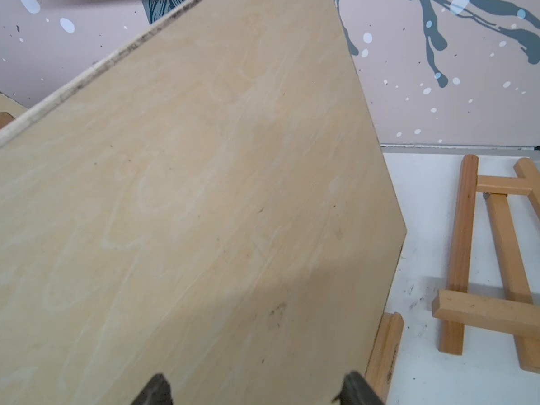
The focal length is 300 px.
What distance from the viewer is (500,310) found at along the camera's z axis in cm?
31.1

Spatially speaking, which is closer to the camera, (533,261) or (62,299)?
(62,299)

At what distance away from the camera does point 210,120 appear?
0.481 feet

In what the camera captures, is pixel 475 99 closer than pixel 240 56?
No

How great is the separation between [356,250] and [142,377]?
0.20 m

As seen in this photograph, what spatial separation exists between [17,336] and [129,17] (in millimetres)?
533

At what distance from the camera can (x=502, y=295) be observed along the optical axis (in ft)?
1.21

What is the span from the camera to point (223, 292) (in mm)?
151

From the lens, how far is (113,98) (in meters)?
0.11

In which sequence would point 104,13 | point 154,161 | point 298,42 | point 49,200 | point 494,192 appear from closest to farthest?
point 49,200, point 154,161, point 298,42, point 494,192, point 104,13

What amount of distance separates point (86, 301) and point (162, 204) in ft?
0.14

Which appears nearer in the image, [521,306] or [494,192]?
[521,306]

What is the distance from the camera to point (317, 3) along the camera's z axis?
0.730 feet

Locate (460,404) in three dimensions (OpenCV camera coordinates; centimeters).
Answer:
(18.7, 18.6, 30.3)

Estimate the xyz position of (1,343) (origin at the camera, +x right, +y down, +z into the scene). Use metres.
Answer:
(-0.080, 0.039, 0.085)

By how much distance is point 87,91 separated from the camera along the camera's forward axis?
105 millimetres

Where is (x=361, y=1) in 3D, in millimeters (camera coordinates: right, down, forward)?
(123, -254, 430)

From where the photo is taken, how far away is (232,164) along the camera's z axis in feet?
0.52

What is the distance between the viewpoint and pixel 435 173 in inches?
19.38

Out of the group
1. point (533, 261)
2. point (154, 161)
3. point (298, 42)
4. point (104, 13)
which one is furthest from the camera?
point (104, 13)

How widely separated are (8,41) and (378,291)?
72.7 cm

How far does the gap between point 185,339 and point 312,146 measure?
5.57 inches

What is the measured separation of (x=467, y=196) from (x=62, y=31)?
2.256 feet
